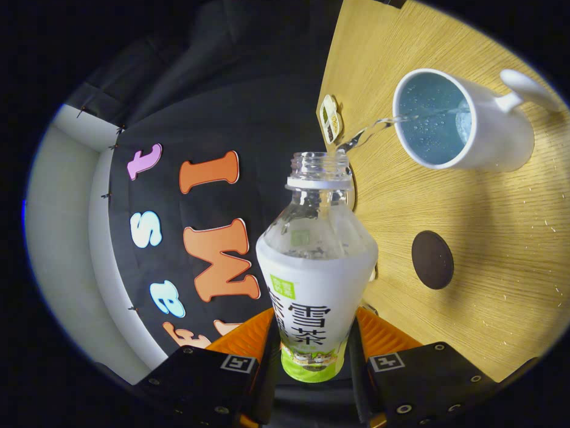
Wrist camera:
> Determine whether the white mug near (458,120) is located at a distance greater than 6.1 cm from the camera.
Yes
> Determine whether the thin stream near (373,127) is located at a distance greater than 70 cm from the camera.
No
> Determine whether the surface at (326,365) is located at a distance greater than 6.9 cm from the camera.
Yes
> Determine whether the surface at (407,213) is located at a distance greater than 60 cm from the camera.
No
> Determine whether the surface at (250,170) is located at a distance greater than 36 cm from the camera.
Yes
> Determine whether the surface at (204,234) is located at a distance greater than 150 cm from the camera.
No
> Checking: how far is the surface at (477,193) from my camera right now in centimetres? Number only.
14.4
